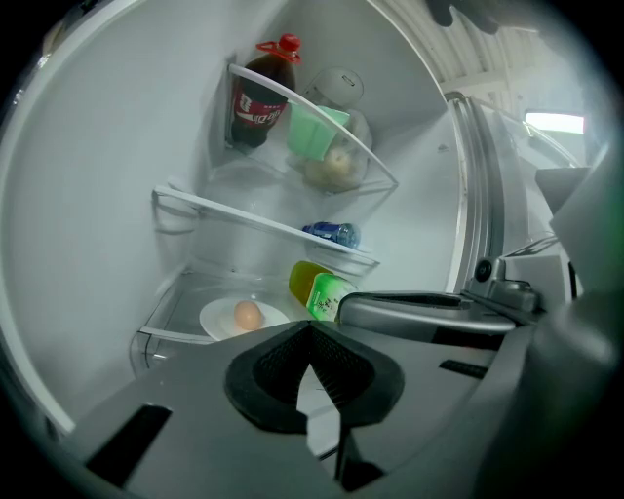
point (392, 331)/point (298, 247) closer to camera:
Point (392, 331)
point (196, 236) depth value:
348 mm
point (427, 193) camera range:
254 mm
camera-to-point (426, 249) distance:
245 mm
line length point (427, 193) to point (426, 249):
121 mm
